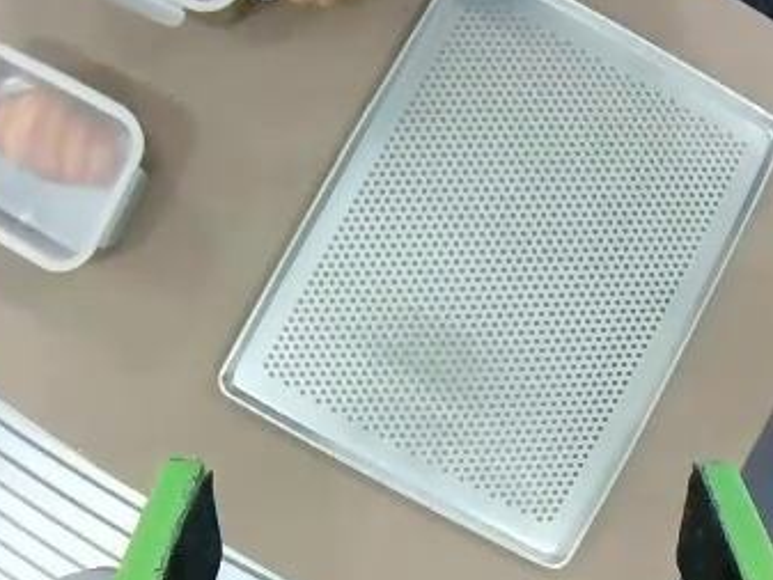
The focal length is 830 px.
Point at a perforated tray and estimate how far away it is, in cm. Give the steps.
Position in the image: (469, 328)
Edge pixels: (385, 484), (631, 33)
Apparent size = sqrt((631 - 385)^2 + (484 - 33)^2) = 514 px
True size ≈ 41.0 cm
Depth = focal length * true size / apparent size = 830 * 41.0 / 514 = 66.2 cm
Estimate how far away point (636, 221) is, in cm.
64.5
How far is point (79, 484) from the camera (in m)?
0.748
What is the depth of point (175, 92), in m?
0.643
